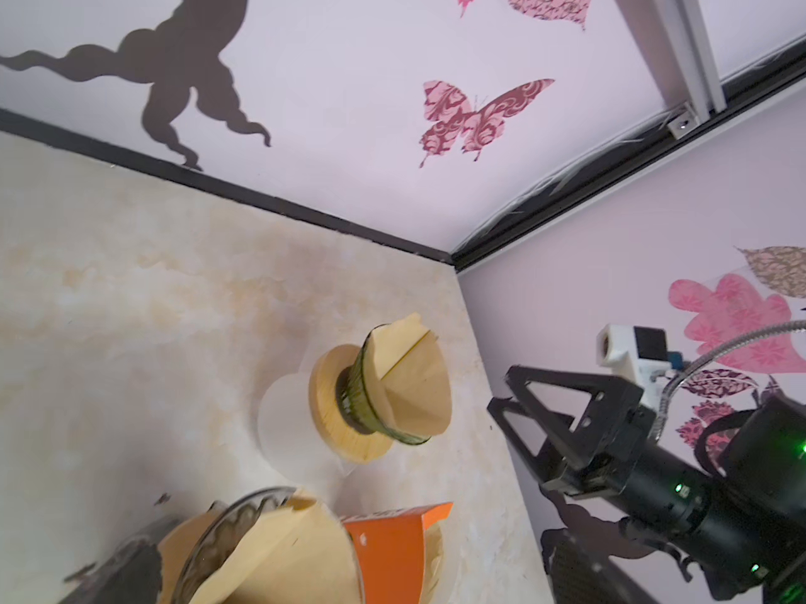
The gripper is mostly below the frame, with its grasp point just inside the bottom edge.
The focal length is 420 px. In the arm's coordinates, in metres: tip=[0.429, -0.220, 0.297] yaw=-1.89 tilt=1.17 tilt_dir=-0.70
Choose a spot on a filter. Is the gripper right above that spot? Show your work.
Filter: pixel (410, 385)
Spot straight below the gripper: (62, 598)
Error right in the image ≈ 0.195 m
Error up in the image ≈ 0.147 m
Image right, in the arm's axes = (cos(yaw), sin(yaw)) = (cos(-1.89), sin(-1.89)) = (-0.314, -0.949)
Image up, in the arm's axes = (-sin(yaw), cos(yaw)) = (0.949, -0.314)
Move = error right × image right + error up × image up = 0.195 × (-0.314, -0.949) + 0.147 × (0.949, -0.314) = (0.078, -0.231) m
Goal = tip + move = (0.429, -0.220) + (0.078, -0.231) = (0.507, -0.451) m
Distance to move = √(0.078² + (-0.231)²) = 0.244 m
Lined up (within 0.02 m)? 0.244 ≥ 0.02, so no
